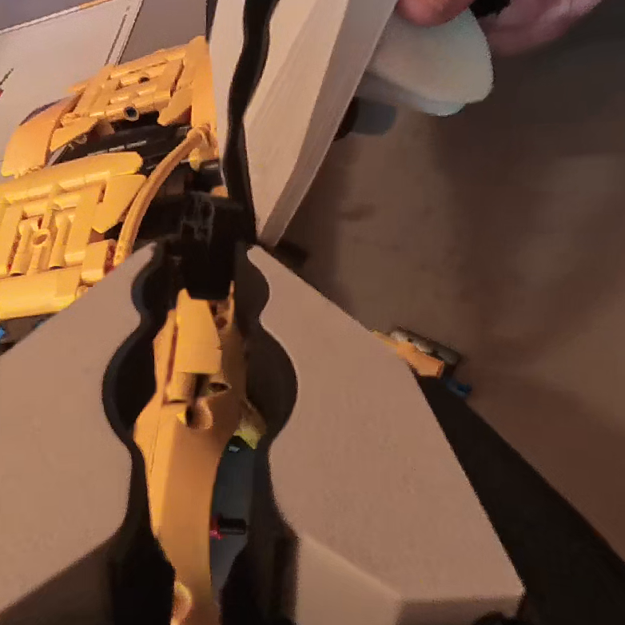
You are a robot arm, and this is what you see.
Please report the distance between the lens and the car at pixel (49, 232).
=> Approximately 200 millimetres.
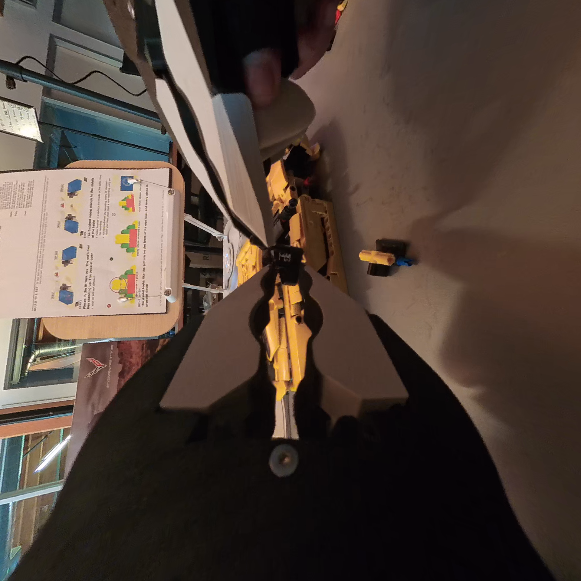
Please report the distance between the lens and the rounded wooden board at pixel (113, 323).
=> Approximately 438 millimetres.
